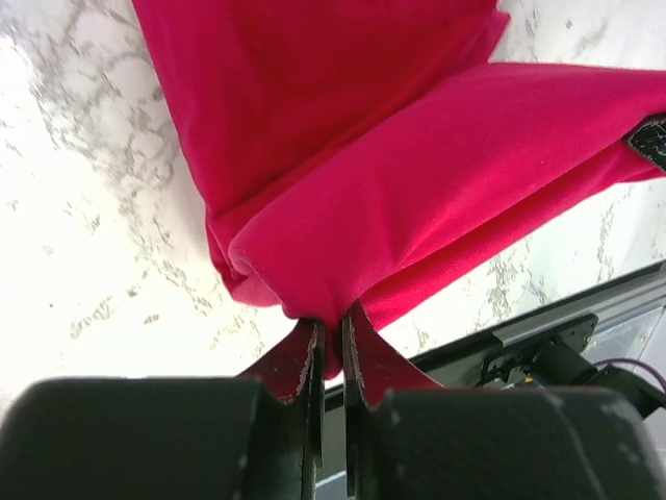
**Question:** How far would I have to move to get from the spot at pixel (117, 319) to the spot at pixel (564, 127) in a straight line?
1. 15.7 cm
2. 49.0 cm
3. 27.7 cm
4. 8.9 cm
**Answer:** 3. 27.7 cm

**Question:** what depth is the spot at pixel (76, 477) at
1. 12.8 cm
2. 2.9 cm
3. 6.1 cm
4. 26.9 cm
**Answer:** 2. 2.9 cm

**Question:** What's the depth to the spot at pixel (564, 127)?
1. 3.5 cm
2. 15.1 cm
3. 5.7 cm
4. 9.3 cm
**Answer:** 2. 15.1 cm

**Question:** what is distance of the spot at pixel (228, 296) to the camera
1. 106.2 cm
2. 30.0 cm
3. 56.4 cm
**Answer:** 2. 30.0 cm

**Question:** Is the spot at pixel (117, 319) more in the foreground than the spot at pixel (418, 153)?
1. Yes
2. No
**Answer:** 2. No

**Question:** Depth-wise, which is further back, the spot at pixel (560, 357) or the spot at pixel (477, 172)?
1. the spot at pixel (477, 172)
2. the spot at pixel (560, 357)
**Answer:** 2. the spot at pixel (560, 357)

